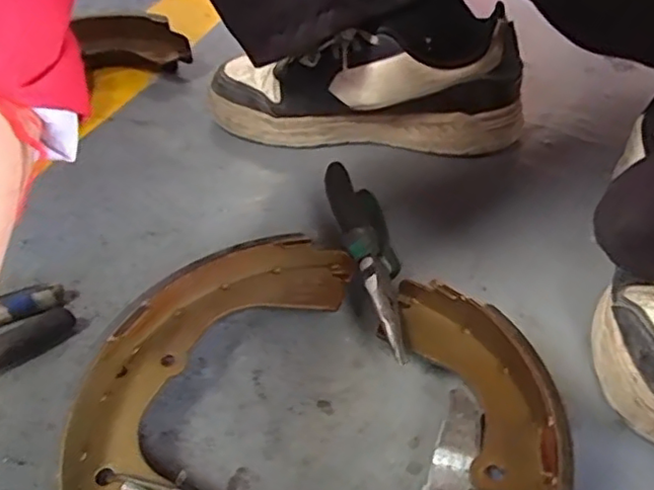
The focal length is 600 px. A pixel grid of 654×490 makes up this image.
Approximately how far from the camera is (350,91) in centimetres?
51.6

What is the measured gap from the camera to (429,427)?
0.35m

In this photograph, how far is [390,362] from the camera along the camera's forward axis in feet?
1.25

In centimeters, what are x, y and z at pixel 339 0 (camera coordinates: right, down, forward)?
(0.8, -17.6, 45.7)

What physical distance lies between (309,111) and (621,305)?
0.30 m

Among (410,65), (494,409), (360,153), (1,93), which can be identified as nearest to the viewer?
(1,93)

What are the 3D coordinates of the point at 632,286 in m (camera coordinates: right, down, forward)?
(0.178, 0.025, 0.365)

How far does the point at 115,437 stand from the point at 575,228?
0.36 meters

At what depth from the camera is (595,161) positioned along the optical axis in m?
0.53

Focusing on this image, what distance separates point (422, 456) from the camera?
0.34 metres

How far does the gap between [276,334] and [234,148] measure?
230mm

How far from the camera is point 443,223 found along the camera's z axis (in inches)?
19.03

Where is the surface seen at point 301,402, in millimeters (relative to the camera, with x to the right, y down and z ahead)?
(-16, 97, 363)

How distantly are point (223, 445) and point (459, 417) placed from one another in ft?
0.45

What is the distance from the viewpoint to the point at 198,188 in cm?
53.1

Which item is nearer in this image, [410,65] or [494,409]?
[494,409]

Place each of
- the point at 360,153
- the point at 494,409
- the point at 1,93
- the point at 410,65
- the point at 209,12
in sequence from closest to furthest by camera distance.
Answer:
the point at 1,93 < the point at 494,409 < the point at 410,65 < the point at 360,153 < the point at 209,12

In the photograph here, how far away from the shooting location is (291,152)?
0.56 meters

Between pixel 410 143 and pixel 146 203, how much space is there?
9.23 inches

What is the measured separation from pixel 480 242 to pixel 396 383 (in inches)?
5.78

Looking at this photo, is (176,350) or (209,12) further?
(209,12)

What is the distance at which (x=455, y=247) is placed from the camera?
46.1 cm
